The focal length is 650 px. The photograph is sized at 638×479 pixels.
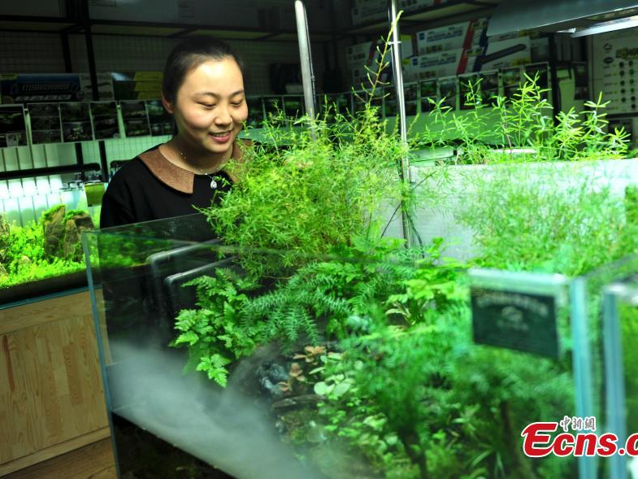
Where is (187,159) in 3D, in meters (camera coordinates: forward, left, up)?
(1.99, 0.40, 0.24)

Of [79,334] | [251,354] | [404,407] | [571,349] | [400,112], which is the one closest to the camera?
[571,349]

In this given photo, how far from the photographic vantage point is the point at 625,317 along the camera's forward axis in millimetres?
654

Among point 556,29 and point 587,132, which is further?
point 556,29

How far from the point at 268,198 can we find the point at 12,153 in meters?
2.51

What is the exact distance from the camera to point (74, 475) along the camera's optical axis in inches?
108

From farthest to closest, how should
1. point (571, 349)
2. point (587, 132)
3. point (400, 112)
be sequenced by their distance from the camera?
point (400, 112) > point (587, 132) > point (571, 349)

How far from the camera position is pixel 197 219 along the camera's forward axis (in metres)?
1.63

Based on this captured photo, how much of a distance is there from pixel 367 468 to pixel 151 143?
3.54m

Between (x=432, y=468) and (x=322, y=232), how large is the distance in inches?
28.5

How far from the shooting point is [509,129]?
1454 millimetres

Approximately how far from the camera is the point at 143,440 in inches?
55.1

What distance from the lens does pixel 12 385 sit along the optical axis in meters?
2.73

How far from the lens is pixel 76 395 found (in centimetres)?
292

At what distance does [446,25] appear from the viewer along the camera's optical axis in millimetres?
4718

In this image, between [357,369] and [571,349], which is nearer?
[571,349]

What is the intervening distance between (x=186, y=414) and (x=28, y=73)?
10.1 ft

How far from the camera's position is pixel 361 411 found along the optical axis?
93 centimetres

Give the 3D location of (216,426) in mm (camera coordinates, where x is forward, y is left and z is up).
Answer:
(1211, 190, -346)

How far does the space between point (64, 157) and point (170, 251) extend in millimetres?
2769

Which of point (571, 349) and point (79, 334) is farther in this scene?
point (79, 334)

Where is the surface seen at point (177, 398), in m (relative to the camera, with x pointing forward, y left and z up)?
(1.32, 0.29, -0.32)

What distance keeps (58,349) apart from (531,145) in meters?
2.22
